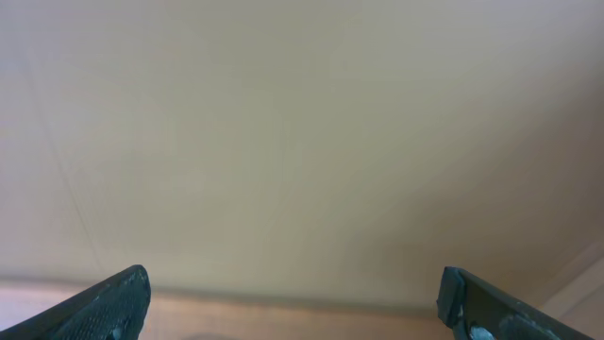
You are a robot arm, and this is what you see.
### camera distance: the surface at <362, 179> less than the surface at <368, 88>?
No

### What's the depth of the surface at <286, 257> in this frame? I need it in cm. Reply in plain English.
Roughly 46.3 cm.

### Which one is less deep in the scene, the surface at <383, 33> or the surface at <387, 212>? Reply in plain English.
The surface at <383, 33> is closer.

### Of the surface at <579, 117> and the surface at <406, 219>, which one is farther from the camera? Reply in plain English.
It's the surface at <406, 219>.

